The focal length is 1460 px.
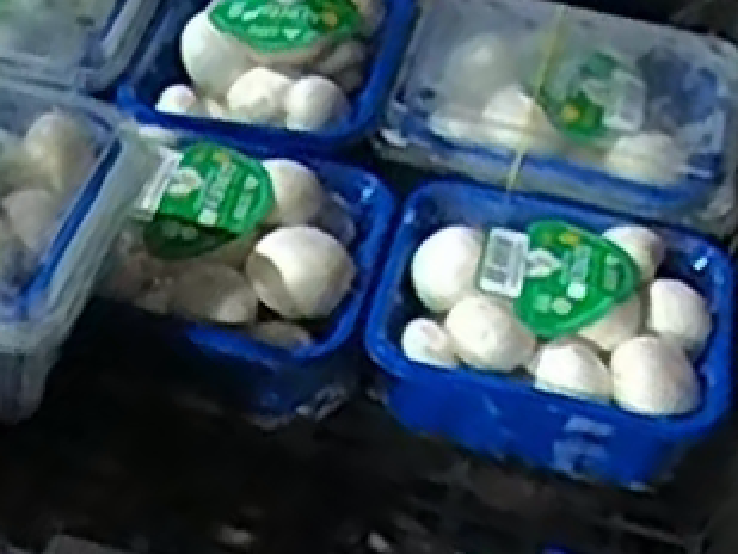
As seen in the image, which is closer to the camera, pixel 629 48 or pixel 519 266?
pixel 519 266

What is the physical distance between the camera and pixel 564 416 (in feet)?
1.97

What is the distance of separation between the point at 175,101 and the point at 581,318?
0.22 metres

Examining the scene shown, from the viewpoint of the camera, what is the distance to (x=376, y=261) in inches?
24.66

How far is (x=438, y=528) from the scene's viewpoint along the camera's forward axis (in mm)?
607

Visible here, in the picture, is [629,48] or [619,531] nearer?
[619,531]

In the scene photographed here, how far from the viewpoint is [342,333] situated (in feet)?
1.98

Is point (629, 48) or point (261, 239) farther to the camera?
point (629, 48)

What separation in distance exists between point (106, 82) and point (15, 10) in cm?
5.8

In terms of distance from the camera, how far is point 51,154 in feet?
1.78

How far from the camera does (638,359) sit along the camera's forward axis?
61.0cm

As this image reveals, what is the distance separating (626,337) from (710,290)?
55 mm

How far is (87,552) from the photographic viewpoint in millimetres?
505

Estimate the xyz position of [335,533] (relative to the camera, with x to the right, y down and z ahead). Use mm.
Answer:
(-14, 104, 599)

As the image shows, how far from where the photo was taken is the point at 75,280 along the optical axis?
50.7 centimetres

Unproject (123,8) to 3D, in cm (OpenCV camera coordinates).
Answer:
(-12.2, -13.4, 71.6)

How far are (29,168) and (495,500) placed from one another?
0.777 ft

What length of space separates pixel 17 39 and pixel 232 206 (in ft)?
0.50

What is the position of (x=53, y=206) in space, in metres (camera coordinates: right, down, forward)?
(-0.116, -0.026, 0.531)

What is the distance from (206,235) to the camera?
2.004 ft

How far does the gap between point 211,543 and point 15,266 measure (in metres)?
0.15
